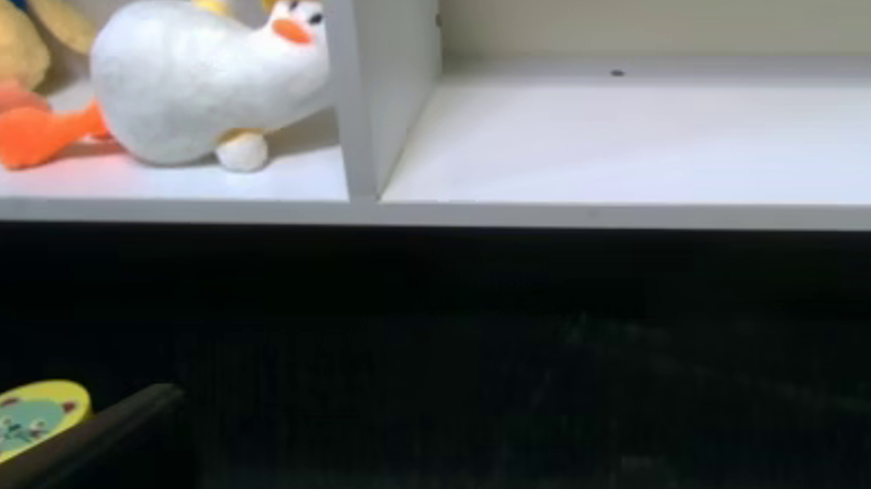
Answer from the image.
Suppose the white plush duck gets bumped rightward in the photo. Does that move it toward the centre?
yes
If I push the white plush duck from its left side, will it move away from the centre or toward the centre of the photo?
toward the centre
